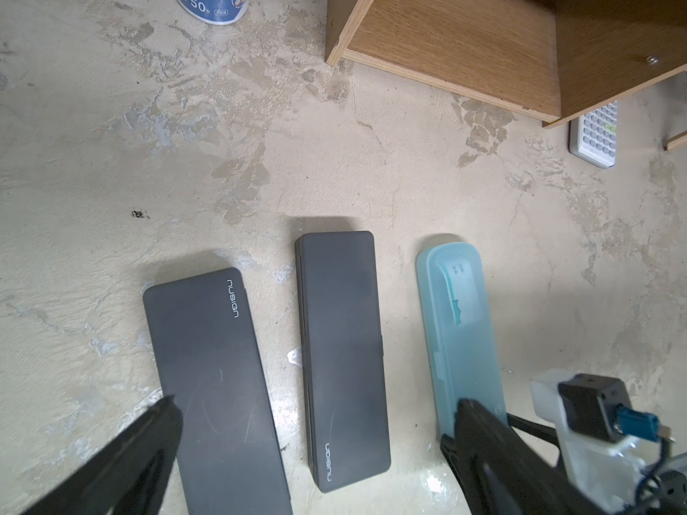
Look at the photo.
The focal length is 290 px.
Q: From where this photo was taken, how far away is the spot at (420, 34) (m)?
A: The spot at (420, 34) sits about 0.301 meters away.
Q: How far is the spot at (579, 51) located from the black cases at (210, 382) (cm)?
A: approx 52.3 centimeters
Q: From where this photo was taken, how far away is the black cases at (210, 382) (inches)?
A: Maybe 7.9 inches.
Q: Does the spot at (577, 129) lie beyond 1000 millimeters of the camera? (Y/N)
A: N
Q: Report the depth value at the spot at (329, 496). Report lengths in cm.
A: I'd say 26.0 centimeters.
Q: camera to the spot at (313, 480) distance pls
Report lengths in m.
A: The spot at (313, 480) sits about 0.255 meters away.
